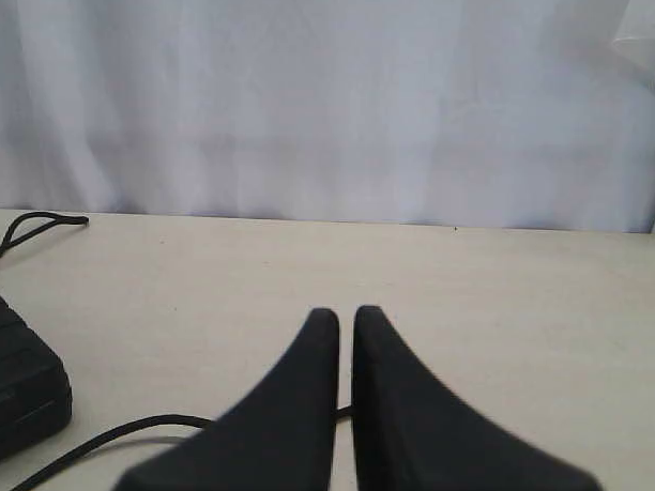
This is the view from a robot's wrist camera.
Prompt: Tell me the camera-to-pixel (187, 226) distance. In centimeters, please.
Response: 72.8 centimetres from the camera.

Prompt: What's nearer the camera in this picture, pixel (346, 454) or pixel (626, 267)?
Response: Looks like pixel (346, 454).

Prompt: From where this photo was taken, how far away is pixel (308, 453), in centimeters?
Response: Maybe 6.2 centimetres.

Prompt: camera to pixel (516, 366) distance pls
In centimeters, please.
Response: Pixel (516, 366) sits about 47.2 centimetres away.

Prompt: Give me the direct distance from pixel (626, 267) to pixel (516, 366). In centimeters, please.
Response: Roughly 27.6 centimetres.

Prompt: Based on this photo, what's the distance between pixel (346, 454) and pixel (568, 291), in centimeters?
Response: I'd say 34.5 centimetres.

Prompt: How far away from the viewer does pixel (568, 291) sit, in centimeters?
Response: Roughly 59.3 centimetres.

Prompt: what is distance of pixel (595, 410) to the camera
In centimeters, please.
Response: Looks like 42.5 centimetres.

